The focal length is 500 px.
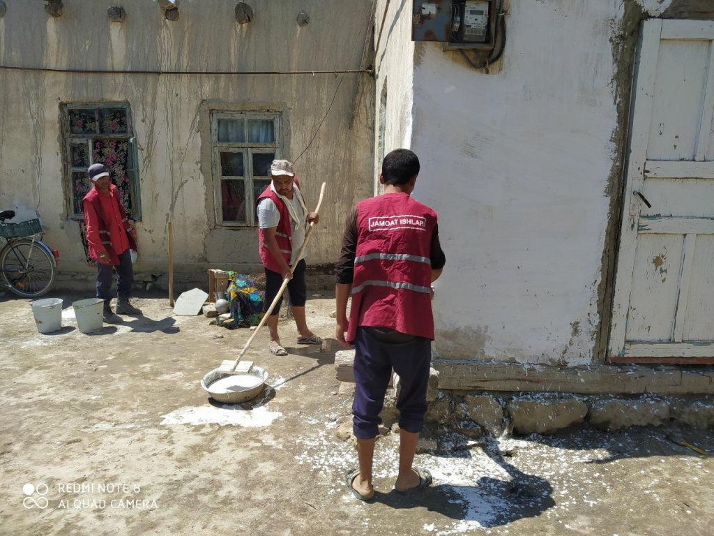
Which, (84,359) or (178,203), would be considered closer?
(84,359)

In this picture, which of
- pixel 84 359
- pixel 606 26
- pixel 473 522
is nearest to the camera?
pixel 473 522

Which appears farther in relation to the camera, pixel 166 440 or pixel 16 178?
pixel 16 178

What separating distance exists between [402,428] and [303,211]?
274 centimetres

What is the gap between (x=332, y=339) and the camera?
16.5ft

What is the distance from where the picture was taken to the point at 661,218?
3.28 m

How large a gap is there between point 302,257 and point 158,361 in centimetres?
170

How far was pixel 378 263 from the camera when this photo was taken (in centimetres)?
250

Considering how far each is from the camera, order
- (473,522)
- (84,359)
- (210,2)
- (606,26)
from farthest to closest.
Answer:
(210,2)
(84,359)
(606,26)
(473,522)

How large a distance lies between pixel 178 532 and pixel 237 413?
123cm

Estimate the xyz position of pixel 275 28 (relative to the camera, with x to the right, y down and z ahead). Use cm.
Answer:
(-110, -320, 670)

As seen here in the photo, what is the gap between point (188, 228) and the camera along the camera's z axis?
23.3ft

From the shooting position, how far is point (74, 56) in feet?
22.4

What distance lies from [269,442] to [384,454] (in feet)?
2.55

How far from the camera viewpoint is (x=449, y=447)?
3.26m

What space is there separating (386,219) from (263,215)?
2165mm

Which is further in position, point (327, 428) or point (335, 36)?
point (335, 36)

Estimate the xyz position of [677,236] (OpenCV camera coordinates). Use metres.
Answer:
(2.13, -0.21, 3.32)

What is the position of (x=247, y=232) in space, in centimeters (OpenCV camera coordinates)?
(-155, -50, 707)

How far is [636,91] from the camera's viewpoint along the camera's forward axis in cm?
315

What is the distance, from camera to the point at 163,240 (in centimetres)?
715

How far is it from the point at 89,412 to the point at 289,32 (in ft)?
17.3

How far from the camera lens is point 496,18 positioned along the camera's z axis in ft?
10.1
